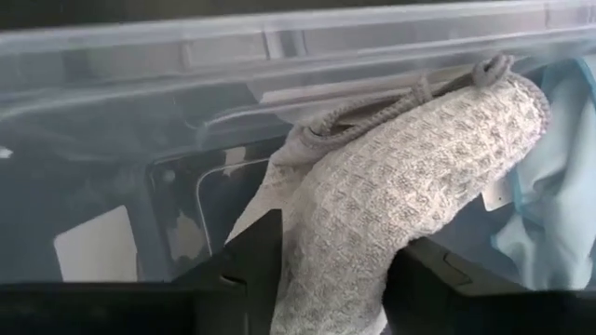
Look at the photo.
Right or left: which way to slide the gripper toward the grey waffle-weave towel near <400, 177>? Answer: Right.
